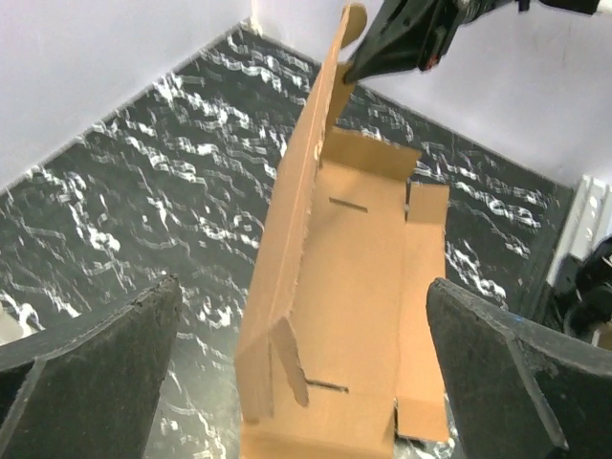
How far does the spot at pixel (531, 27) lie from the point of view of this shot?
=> Close to 62.3 centimeters.
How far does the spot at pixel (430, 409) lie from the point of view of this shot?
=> Close to 49.7 centimeters.
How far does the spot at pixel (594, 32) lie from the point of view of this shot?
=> Close to 58.2 centimeters.
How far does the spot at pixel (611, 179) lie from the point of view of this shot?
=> Close to 72.2 centimeters.
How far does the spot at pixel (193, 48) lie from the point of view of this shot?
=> Close to 81.4 centimeters.
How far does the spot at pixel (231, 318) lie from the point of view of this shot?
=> Close to 53.7 centimeters.
